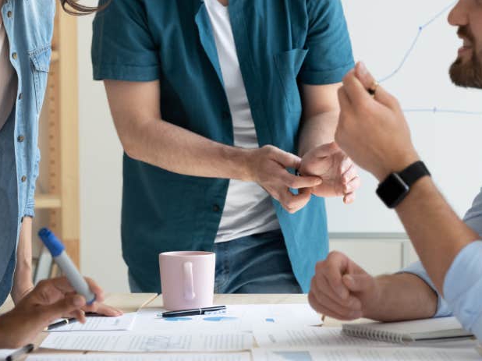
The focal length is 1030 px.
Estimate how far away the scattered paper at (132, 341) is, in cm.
144.9
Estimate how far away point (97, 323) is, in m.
1.566
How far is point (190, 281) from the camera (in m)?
1.663
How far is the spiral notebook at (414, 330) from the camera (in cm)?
149.0
